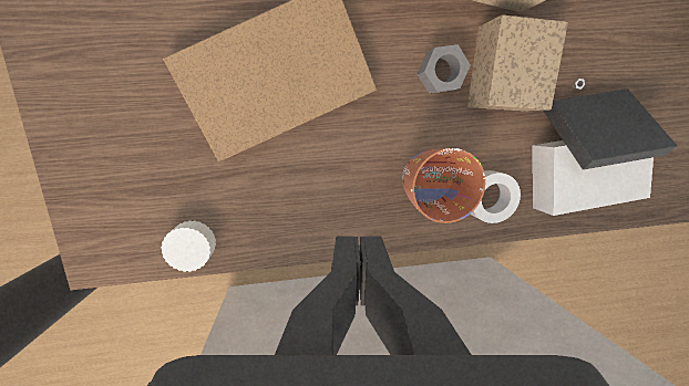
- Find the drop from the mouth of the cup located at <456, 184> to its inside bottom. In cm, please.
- ~4.9 centimetres.
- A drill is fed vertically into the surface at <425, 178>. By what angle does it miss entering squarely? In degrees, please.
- ~0 degrees.
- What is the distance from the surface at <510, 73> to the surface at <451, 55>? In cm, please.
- ~5.4 centimetres.
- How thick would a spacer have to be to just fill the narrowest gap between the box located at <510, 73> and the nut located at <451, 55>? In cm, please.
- ~1.3 centimetres.
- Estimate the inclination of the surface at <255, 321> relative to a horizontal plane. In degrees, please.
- ~90 degrees.
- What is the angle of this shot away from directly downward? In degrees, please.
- ~14 degrees.
